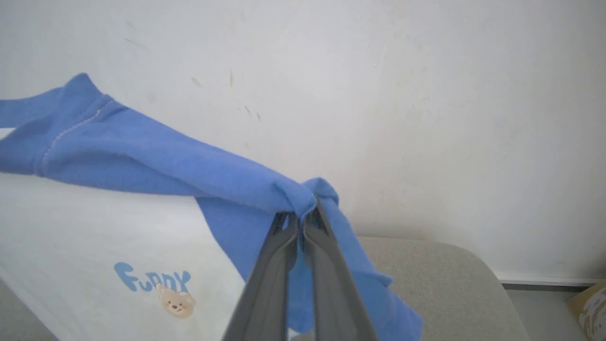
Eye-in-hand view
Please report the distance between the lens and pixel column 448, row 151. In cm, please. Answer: 43.8 cm from the camera.
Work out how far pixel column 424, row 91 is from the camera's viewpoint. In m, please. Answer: Close to 0.370 m.
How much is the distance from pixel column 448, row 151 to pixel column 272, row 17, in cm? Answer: Best guess: 38.2 cm.
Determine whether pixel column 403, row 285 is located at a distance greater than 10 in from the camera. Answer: yes
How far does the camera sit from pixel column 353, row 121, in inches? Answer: Estimated at 16.3 in.
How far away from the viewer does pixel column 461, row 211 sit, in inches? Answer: Roughly 21.5 in from the viewpoint.
